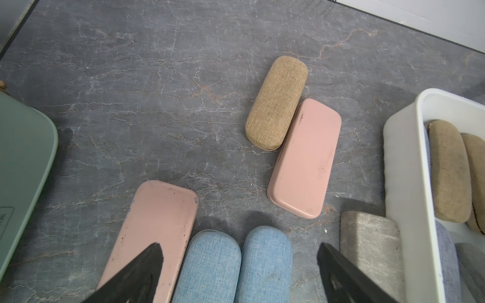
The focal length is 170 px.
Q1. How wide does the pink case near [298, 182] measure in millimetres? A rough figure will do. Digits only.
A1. 73

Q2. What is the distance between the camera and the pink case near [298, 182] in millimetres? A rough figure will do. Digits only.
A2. 223

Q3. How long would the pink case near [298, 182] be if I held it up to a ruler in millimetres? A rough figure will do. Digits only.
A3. 162

